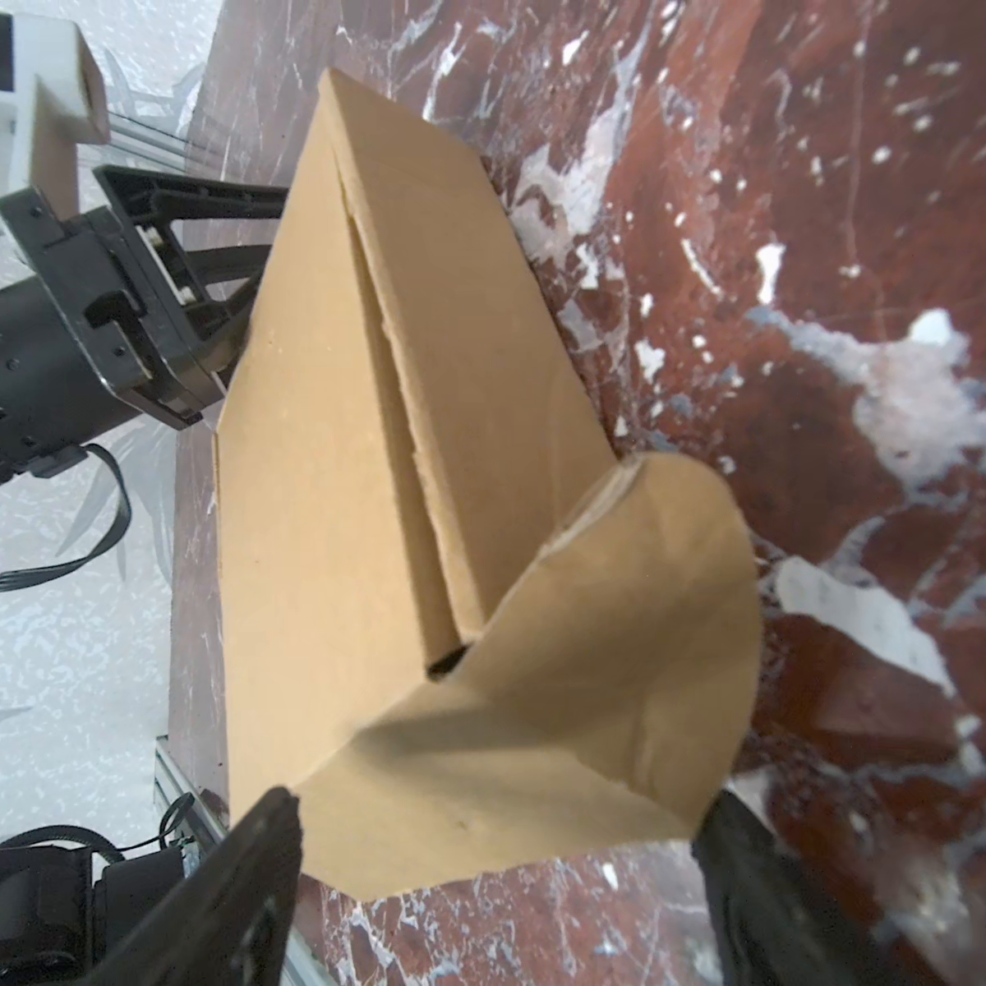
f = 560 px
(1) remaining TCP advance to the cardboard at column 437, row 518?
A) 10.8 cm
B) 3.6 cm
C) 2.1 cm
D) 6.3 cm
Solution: C
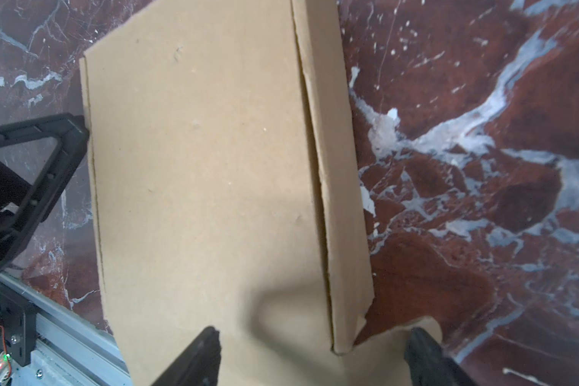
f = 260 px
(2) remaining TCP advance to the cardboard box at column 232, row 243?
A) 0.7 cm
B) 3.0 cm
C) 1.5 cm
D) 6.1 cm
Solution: B
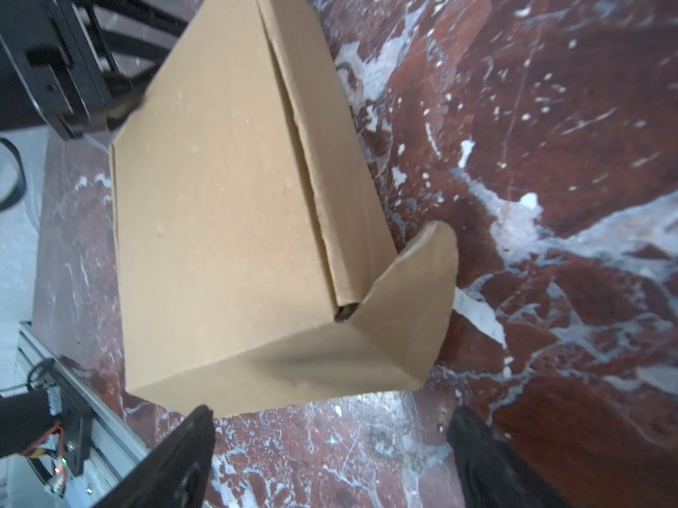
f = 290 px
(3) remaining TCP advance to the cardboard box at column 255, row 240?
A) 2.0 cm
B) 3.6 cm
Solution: B
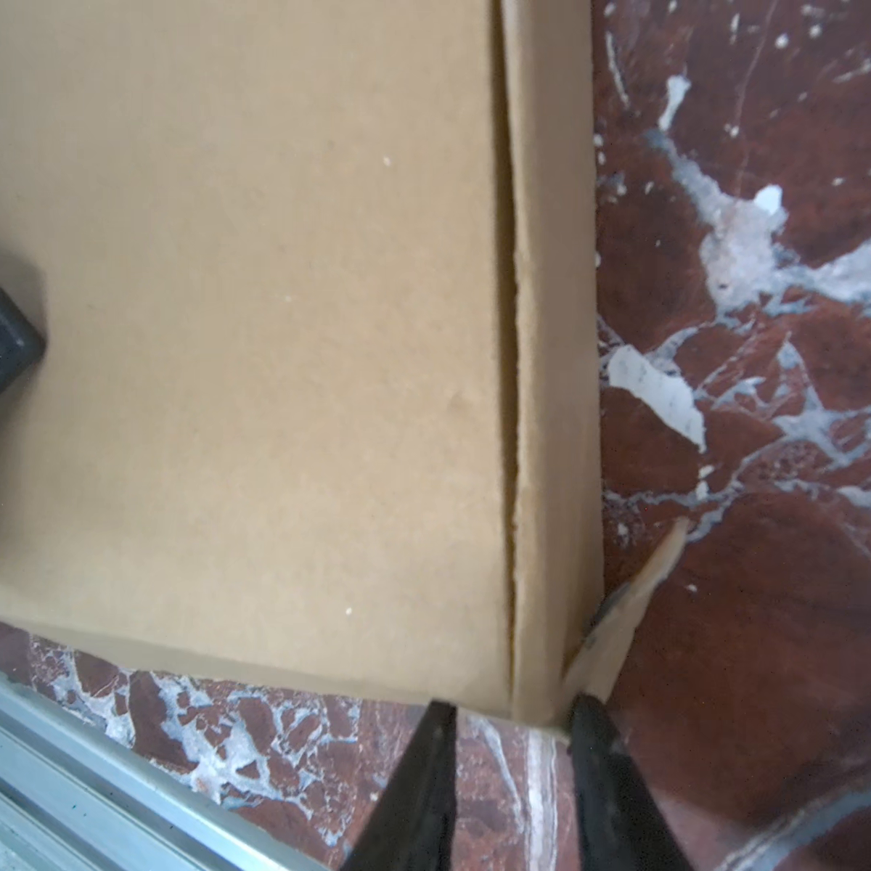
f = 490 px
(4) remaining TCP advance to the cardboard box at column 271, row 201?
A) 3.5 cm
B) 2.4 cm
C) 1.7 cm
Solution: A
